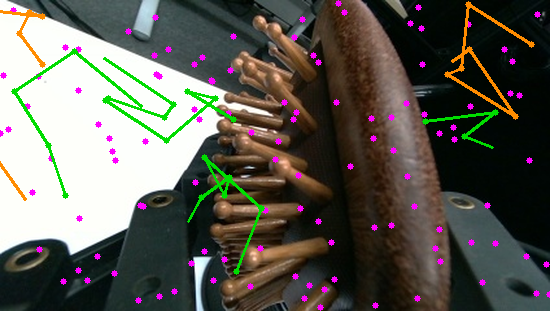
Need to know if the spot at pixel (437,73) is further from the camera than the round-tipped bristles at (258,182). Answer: Yes.
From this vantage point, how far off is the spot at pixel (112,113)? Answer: 26 cm.
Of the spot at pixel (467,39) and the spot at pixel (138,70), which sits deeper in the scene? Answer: The spot at pixel (467,39).
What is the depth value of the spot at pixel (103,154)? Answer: 24 cm.
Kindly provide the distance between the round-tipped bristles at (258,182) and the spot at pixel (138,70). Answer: 31 cm.
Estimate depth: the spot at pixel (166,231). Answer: 7 cm.
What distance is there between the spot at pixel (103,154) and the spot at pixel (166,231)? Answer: 20 cm.
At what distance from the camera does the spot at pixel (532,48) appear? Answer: 104 cm.
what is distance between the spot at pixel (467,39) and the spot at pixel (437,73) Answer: 16 cm.
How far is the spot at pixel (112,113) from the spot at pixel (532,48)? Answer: 140 cm.
